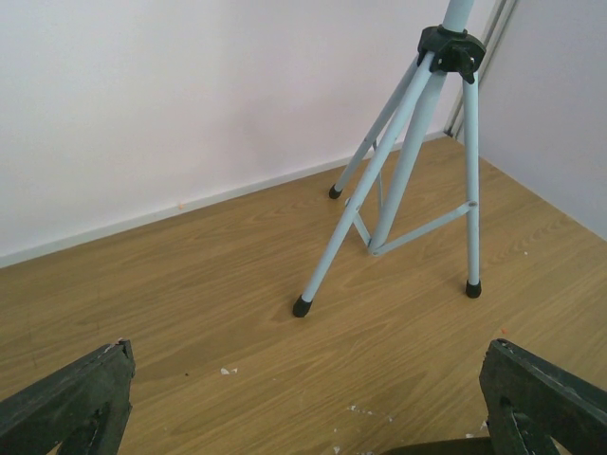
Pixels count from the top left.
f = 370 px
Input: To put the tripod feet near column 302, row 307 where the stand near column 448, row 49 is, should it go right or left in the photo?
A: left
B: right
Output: B
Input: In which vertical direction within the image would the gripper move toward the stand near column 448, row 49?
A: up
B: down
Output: A
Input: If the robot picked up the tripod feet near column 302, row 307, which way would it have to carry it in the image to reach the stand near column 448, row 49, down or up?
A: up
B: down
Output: A
